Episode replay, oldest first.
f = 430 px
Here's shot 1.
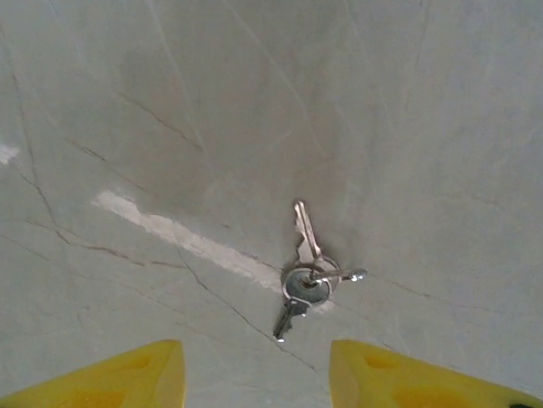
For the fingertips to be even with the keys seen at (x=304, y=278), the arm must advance 0.036 meters.
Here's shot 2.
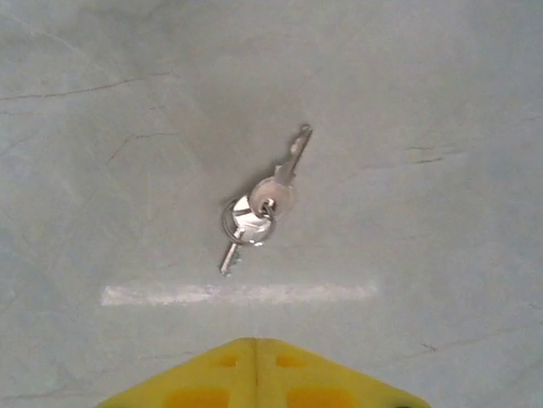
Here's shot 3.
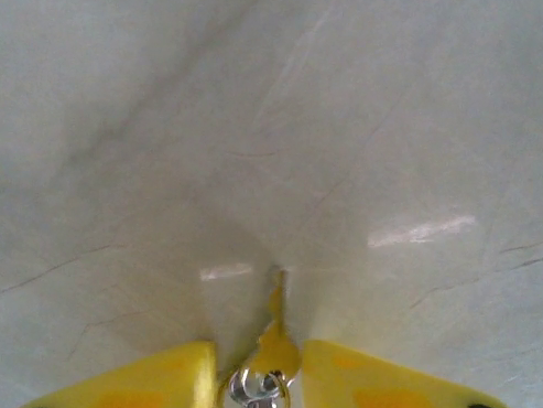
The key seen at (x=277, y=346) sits 0.006 meters from the gripper's fingertips.
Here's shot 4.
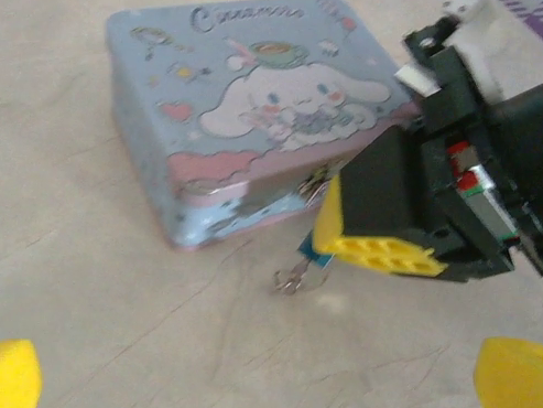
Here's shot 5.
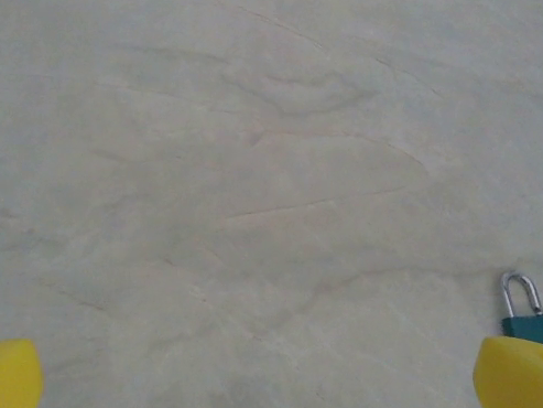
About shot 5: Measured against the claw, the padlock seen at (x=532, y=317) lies right.
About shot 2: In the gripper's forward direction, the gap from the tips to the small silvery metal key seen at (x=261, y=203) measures 0.049 meters.
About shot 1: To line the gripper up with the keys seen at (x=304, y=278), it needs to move 0.014 meters to the right.
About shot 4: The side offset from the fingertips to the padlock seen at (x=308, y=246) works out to 0.029 meters to the right.
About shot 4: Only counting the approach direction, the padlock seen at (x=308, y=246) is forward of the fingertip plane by 0.134 meters.
